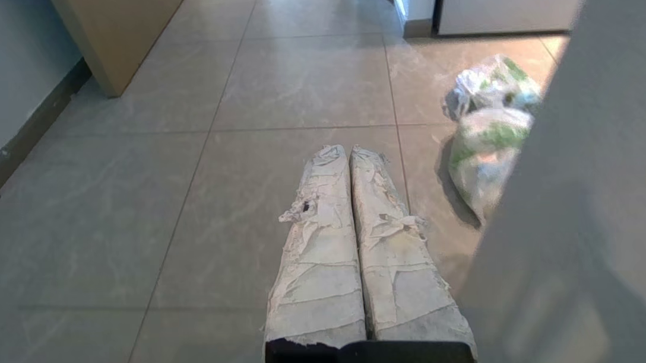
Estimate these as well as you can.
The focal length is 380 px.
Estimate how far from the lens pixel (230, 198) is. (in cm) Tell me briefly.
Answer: Somewhere near 103.8 cm.
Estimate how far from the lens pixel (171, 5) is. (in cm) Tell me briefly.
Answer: Somewhere near 184.6 cm.
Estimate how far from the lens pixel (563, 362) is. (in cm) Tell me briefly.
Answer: Somewhere near 38.6 cm.
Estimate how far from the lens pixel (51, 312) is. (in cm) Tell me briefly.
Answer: Somewhere near 83.9 cm.
